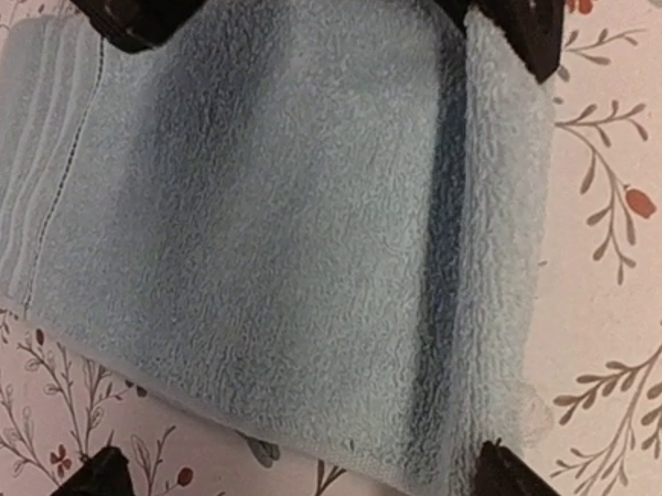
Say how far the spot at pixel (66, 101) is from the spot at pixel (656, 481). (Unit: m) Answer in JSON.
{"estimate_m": 0.276}
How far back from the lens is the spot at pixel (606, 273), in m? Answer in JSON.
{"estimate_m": 0.138}
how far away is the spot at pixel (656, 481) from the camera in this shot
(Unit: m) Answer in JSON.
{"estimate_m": 0.120}
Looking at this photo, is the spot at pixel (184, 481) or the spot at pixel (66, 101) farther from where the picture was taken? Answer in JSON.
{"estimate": "spot at pixel (66, 101)"}
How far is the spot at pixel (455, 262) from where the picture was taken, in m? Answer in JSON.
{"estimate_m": 0.142}
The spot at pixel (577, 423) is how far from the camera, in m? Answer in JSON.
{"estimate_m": 0.133}
